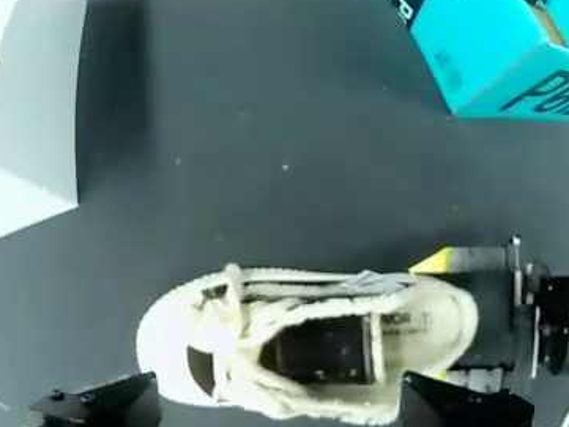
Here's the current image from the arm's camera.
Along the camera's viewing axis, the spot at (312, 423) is 24.1 centimetres out.
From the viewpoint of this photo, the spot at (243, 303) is 19.0 centimetres away.
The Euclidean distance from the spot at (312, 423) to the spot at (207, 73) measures 33.6 centimetres.
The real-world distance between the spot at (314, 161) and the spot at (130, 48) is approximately 23.5 centimetres.
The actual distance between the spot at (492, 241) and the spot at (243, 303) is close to 26.2 centimetres.
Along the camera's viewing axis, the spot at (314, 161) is 29.1 centimetres out.
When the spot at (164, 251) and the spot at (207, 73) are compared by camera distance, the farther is the spot at (207, 73).
